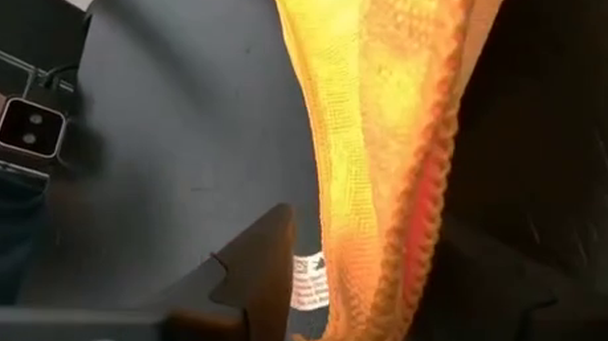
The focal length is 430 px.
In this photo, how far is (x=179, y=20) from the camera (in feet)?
0.971

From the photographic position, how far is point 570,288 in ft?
0.206

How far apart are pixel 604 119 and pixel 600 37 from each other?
2.6 centimetres

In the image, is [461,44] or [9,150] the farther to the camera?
[9,150]

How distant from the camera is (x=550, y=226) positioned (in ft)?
0.360

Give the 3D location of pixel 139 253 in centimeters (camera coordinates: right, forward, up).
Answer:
(-8.7, 22.8, -4.3)

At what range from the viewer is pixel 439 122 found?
0.075 meters

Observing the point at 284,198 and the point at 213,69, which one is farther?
the point at 213,69

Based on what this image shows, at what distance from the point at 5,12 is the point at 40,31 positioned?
0.170m

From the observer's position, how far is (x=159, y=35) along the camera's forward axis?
0.309m

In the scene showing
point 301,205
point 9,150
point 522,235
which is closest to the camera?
point 522,235

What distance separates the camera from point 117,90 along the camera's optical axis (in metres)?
0.322

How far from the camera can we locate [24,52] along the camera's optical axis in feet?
7.107

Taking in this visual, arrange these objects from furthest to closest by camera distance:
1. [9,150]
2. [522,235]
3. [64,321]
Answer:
[9,150] → [522,235] → [64,321]

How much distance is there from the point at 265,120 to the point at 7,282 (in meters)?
0.628

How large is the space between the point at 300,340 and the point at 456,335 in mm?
76

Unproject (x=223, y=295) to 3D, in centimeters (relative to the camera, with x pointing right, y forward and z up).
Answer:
(-1.1, 6.1, -1.8)

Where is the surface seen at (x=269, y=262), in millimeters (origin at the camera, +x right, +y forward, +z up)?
(-6, 73, -15)

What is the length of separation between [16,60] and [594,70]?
2.571m

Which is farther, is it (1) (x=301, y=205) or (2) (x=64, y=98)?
(2) (x=64, y=98)

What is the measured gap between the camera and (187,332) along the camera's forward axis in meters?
0.038

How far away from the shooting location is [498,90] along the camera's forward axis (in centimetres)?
13.1

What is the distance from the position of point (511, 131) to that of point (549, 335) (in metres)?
0.083
